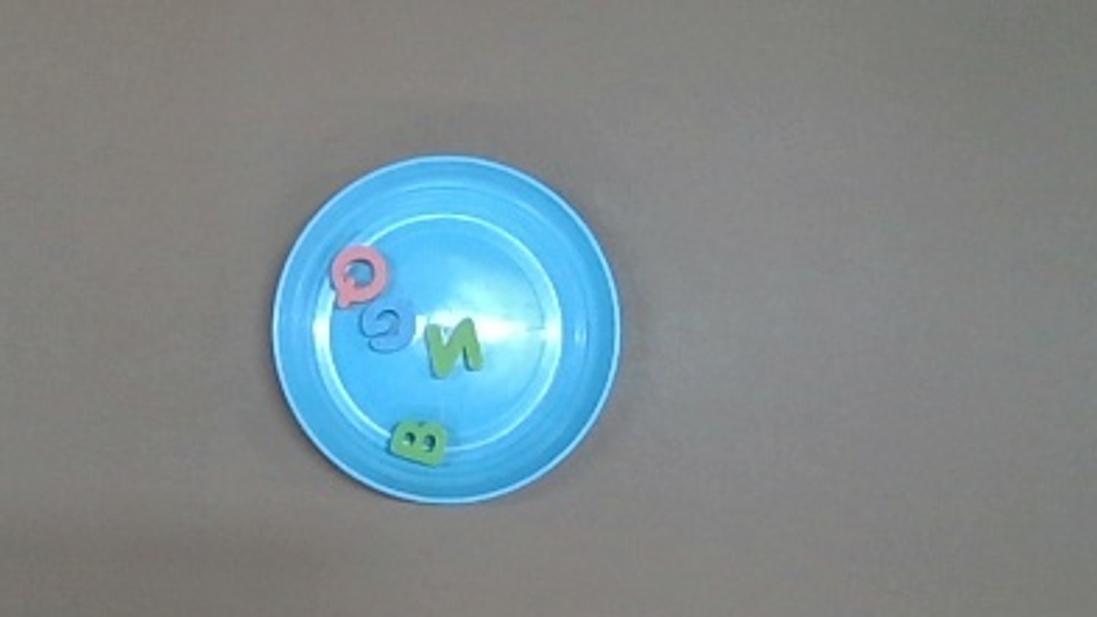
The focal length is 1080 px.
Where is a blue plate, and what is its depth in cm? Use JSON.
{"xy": [448, 300], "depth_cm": 63.2}
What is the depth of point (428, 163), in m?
0.61
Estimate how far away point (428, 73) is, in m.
0.64
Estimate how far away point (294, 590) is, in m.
0.64
